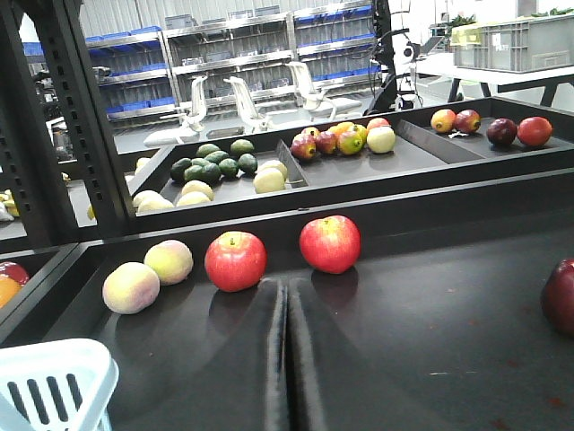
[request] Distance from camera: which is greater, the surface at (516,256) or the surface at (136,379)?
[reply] surface at (516,256)
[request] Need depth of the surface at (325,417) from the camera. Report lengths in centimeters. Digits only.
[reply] 6.1
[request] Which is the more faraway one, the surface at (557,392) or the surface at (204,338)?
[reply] surface at (204,338)
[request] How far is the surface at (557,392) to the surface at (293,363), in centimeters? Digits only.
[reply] 45.7
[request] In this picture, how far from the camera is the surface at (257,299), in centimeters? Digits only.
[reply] 10.9
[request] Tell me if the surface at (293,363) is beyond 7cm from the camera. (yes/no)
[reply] yes
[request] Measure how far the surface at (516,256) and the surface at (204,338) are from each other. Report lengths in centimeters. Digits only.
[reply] 48.7
